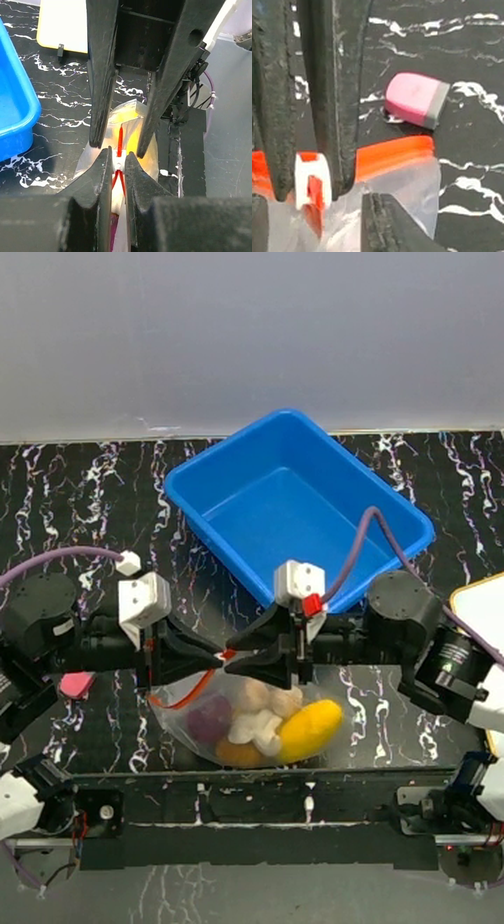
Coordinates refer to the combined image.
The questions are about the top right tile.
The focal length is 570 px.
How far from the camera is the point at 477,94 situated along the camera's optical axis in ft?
1.79

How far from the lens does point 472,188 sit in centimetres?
48.2

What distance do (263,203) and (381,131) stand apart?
37.3 centimetres

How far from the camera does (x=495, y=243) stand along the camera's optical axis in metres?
0.45

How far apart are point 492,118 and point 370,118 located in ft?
0.37

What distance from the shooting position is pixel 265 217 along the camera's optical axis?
0.475 feet

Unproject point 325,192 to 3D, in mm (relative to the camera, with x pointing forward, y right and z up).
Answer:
(149, -14, -18)

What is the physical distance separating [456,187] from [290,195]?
1.130 feet

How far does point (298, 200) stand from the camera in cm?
14.8

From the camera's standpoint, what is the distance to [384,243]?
10.5 centimetres

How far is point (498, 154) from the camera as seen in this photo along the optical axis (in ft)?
1.66

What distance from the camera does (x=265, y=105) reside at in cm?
14.3

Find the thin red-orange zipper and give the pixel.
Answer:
(397, 161)

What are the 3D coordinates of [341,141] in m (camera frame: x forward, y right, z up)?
(0.145, -0.010, -0.004)
